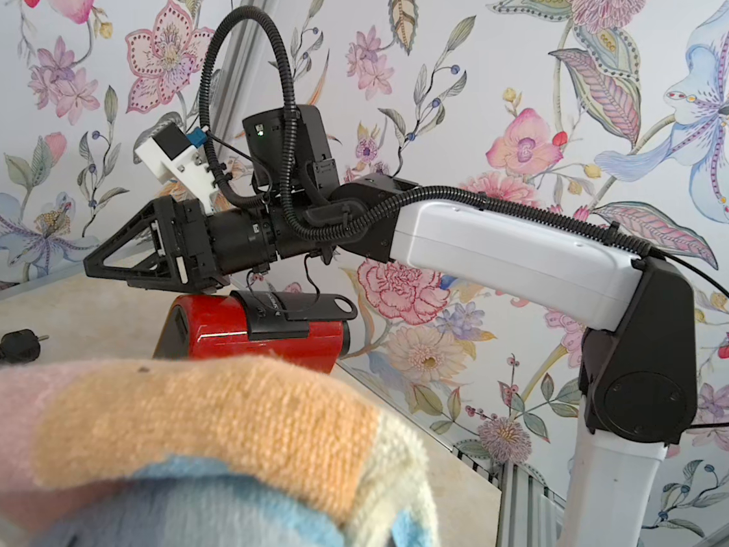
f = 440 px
point x=386, y=123 camera distance: 0.704 m
depth gap point x=459, y=422 vs point x=202, y=335: 0.405 m
point x=681, y=507 depth from viewpoint: 0.714 m
point x=433, y=358 depth value: 0.787 m
point x=530, y=182 depth from viewpoint: 0.658 m
